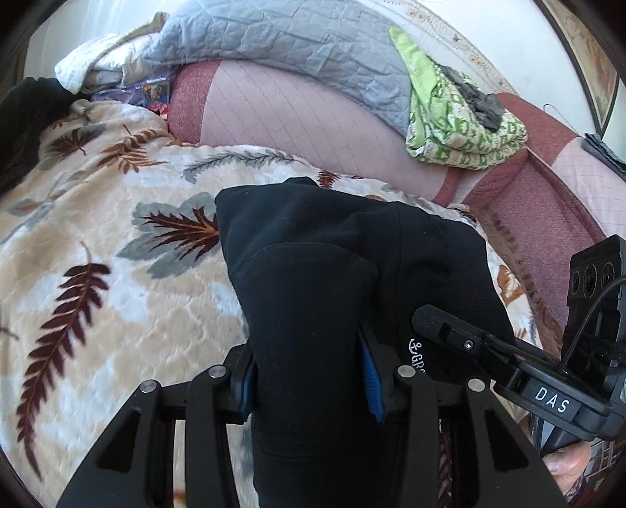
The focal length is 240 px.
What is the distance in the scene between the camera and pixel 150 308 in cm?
17.1

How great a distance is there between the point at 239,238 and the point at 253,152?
1.115 ft

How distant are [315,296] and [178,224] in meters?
0.216

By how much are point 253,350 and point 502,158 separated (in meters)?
0.795

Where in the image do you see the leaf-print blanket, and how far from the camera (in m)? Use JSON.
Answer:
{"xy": [117, 313], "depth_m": 0.153}

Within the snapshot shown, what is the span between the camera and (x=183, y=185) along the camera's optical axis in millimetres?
288

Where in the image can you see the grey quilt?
(297, 43)

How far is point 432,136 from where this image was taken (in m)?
0.416

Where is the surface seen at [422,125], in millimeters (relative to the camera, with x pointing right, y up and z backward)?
(238, 292, -414)

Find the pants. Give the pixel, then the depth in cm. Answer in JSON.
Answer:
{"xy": [333, 281], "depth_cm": 10.4}

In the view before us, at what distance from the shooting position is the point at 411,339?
129mm

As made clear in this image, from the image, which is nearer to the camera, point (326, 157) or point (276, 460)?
point (276, 460)

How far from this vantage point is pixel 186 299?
192mm

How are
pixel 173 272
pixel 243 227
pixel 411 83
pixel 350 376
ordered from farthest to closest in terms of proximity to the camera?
pixel 411 83
pixel 173 272
pixel 243 227
pixel 350 376

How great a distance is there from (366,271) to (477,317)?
85 mm

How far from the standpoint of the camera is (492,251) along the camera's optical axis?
513 millimetres

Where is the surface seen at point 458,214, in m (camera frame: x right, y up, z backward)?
(0.435, 0.141, -0.608)

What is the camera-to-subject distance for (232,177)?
0.332 meters

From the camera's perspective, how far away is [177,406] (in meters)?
0.061

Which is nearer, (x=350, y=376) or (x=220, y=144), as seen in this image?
(x=350, y=376)
